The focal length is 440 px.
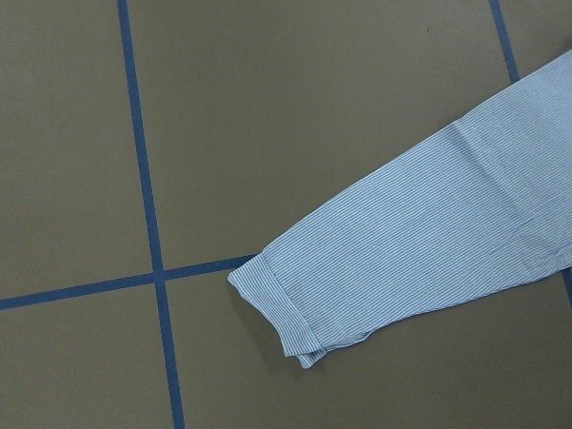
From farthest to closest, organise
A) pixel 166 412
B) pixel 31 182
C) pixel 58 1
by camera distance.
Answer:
pixel 58 1
pixel 31 182
pixel 166 412

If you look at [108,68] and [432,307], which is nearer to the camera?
[432,307]

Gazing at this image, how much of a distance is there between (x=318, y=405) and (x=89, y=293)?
0.243m

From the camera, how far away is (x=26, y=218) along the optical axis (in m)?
0.439

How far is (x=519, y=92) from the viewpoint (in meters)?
0.464

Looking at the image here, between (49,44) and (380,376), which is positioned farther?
(49,44)

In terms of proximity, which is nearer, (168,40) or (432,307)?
(432,307)

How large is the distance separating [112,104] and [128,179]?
0.082 m

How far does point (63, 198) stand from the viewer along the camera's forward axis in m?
0.443

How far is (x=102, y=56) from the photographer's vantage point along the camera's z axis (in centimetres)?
46.5

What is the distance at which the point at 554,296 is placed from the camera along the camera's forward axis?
1.429 feet

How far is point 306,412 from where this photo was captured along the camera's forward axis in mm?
416

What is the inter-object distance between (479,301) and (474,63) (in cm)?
25.0

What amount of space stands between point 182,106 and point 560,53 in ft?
1.344

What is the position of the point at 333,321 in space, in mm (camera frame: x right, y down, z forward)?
(46, 102, 424)

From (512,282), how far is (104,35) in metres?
0.490

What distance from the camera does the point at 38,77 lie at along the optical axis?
461 mm

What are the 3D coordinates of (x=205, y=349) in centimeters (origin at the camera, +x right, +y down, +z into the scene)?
(-7.7, 12.9, 42.3)

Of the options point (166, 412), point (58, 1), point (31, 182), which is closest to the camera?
point (166, 412)

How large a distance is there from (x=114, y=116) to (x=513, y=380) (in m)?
0.474

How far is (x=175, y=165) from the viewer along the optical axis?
17.68 inches

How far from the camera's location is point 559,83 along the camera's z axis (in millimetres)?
466

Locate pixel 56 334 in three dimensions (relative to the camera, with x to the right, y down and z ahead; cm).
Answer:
(-21.8, 11.4, 42.3)
